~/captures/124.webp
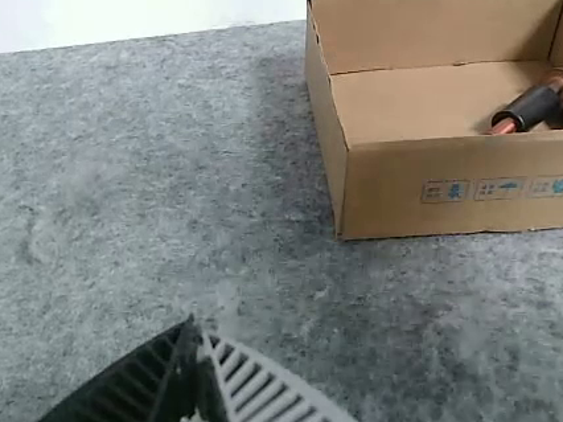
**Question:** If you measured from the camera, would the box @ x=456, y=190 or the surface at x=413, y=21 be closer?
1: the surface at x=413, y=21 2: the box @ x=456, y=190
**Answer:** 2

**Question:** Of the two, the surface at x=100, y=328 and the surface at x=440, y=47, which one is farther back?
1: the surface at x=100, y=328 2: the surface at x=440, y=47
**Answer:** 2

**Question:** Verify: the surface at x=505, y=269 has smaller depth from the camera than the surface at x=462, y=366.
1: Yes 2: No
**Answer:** 2

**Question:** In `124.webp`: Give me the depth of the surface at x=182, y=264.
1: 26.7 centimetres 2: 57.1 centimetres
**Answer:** 1

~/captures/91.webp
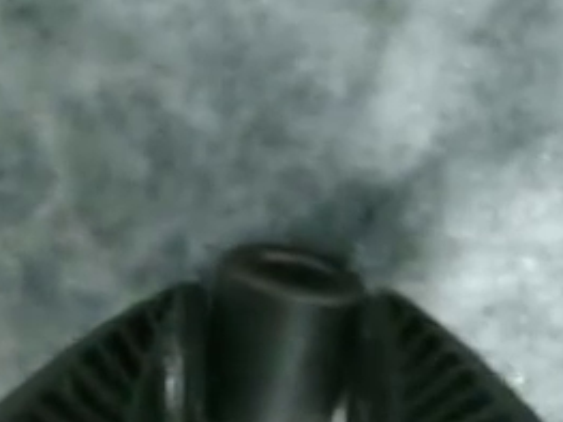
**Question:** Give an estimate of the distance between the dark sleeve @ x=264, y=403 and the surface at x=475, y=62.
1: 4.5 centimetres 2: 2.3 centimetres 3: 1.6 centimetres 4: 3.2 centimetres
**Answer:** 1

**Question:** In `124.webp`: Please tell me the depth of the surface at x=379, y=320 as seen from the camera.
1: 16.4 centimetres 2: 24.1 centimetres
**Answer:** 2

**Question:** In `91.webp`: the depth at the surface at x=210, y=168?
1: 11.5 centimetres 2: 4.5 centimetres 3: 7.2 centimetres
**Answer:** 1

